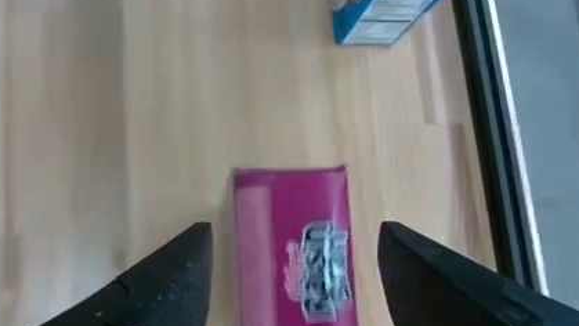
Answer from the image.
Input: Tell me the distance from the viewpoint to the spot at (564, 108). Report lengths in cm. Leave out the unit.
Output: 142.8
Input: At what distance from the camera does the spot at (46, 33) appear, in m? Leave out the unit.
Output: 0.313
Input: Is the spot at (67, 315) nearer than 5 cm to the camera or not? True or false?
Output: False
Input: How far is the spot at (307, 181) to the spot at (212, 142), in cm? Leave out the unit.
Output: 13.1
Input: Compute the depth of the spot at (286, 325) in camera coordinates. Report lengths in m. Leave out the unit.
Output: 0.147
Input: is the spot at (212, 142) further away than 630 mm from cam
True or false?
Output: False
